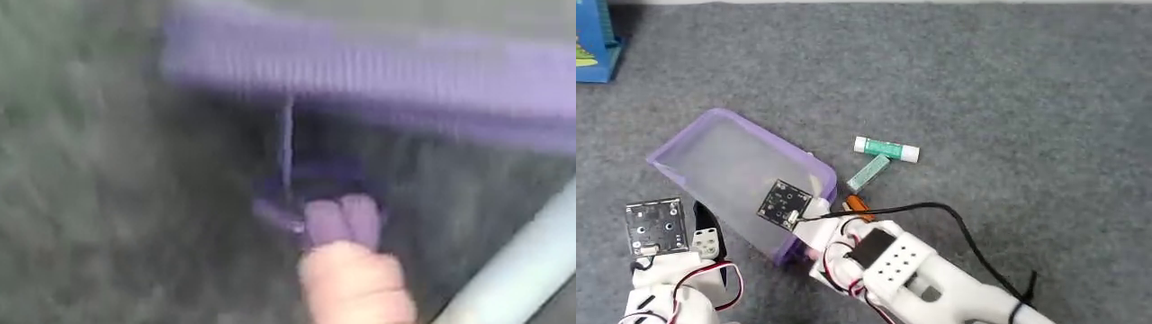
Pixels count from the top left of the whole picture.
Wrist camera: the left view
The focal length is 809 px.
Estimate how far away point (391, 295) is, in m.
0.127
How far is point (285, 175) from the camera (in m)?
0.145
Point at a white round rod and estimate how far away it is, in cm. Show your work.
Position in the image: (535, 270)
Endpoints: (520, 228), (570, 278)
Apparent size = √((570 - 520)² + (278 - 228)²) = 71 px
True size ≈ 1.2 cm
Distance from the camera = focal length · true size / apparent size = 809 · 1.2 / 71 = 13.7 cm
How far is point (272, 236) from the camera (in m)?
0.146
